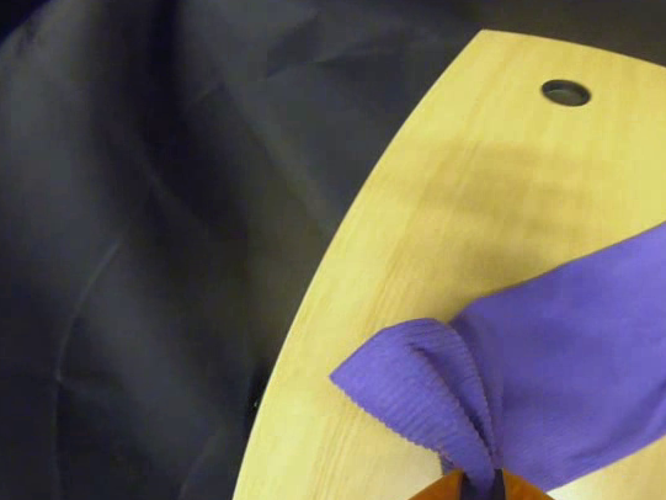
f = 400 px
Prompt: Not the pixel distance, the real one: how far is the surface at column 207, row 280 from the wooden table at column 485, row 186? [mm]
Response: 605 millimeters

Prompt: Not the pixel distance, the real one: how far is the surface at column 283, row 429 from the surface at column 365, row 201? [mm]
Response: 228 millimeters

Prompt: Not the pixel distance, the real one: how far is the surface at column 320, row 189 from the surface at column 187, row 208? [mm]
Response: 294 millimeters

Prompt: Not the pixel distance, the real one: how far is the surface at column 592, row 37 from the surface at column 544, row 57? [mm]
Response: 69 millimeters

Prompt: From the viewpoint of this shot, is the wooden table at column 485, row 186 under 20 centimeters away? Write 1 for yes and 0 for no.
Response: 0

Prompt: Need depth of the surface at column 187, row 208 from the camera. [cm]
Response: 72.3 centimeters

